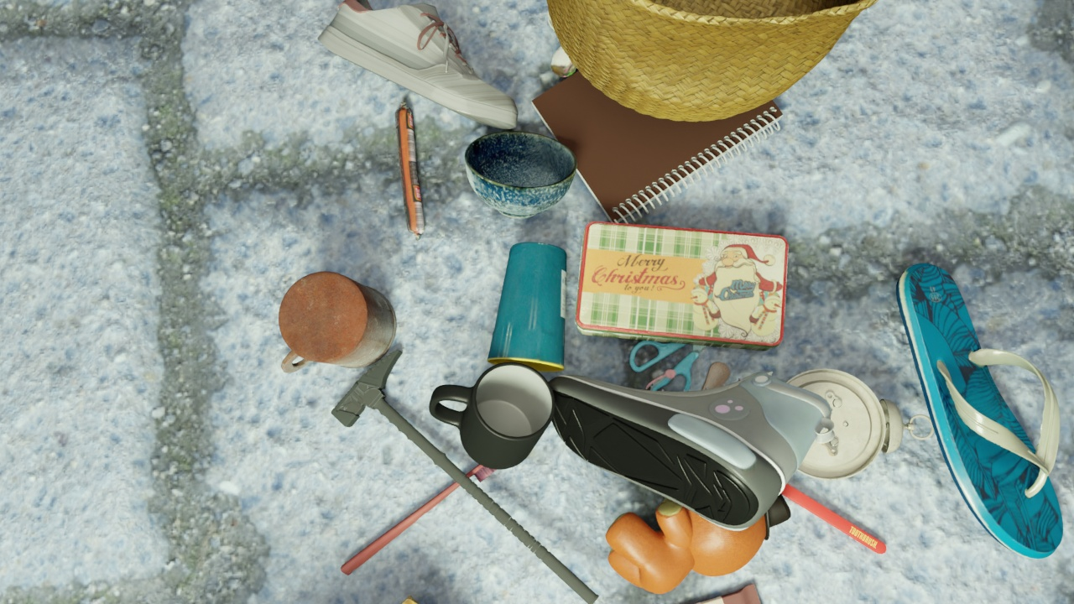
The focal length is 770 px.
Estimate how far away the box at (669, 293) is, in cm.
77.5
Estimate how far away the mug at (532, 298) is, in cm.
77.8
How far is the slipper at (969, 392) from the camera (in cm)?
72.0
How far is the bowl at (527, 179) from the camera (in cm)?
79.2
